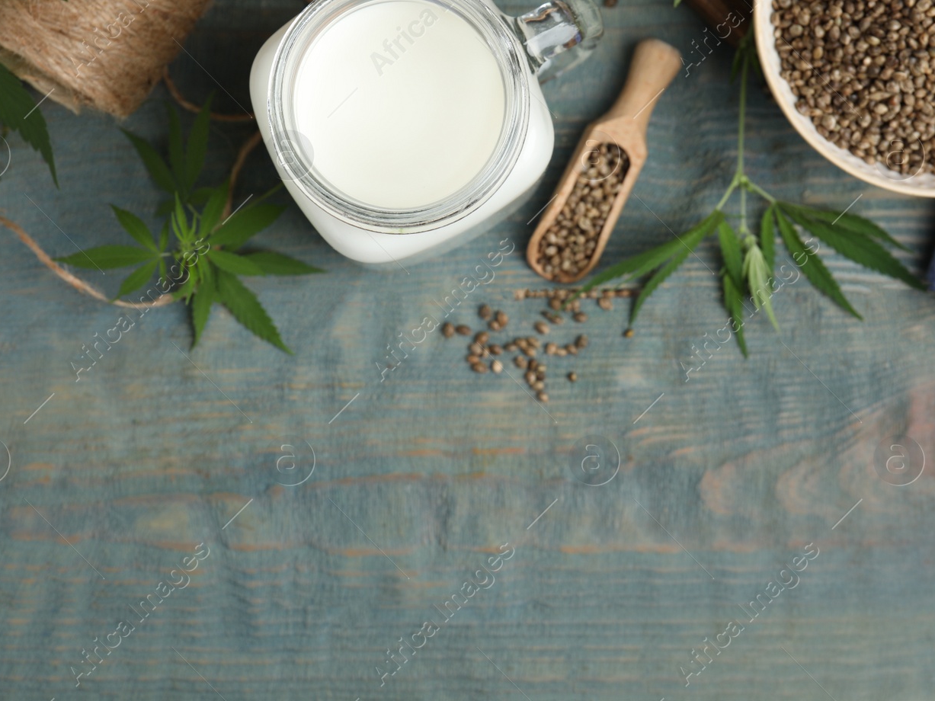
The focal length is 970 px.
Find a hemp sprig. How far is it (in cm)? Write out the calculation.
Location: (762, 247)
Edge pixels: (581, 288), (903, 247)
Apparent span = √((903 − 581)² + (288 − 247)²) = 325 px
True span ≈ 11.7 cm
Distance from the camera = focal length × true span ÷ apparent span = 970 × 11.7 ÷ 325 = 34.9 cm
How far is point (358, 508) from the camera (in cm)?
36.5
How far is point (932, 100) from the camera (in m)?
0.32
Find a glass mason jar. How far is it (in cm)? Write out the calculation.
Location: (414, 109)
Edge pixels: (280, 172), (597, 14)
Apparent span = √((597 − 280)² + (172 − 14)²) = 354 px
True span ≈ 10.2 cm
Distance from the camera = focal length × true span ÷ apparent span = 970 × 10.2 ÷ 354 = 27.9 cm
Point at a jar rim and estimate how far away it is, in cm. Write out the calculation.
Location: (302, 148)
Edge pixels: (277, 158), (517, 43)
Apparent span = √((517 − 277)² + (158 − 43)²) = 266 px
True span ≈ 7.5 cm
Distance from the camera = focal length × true span ÷ apparent span = 970 × 7.5 ÷ 266 = 27.3 cm
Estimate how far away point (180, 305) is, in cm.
36.1
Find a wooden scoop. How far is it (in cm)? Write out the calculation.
Location: (612, 132)
Edge pixels: (545, 276), (665, 44)
Apparent span = √((665 − 545)² + (276 − 44)²) = 261 px
True span ≈ 9.3 cm
Distance from the camera = focal length × true span ÷ apparent span = 970 × 9.3 ÷ 261 = 34.6 cm
